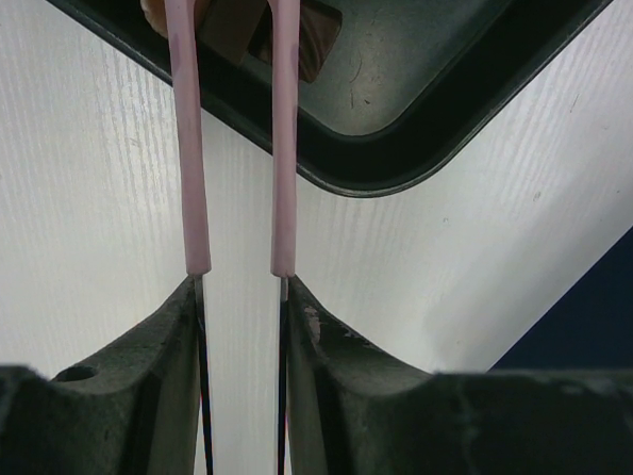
### left shift needed to align gripper with the tray located at (446, 41)? Yes or no?
No

### Would a 6 cm advance of the TCP along its approach vector fall short of the tray located at (446, 41)? Yes or no?
Yes

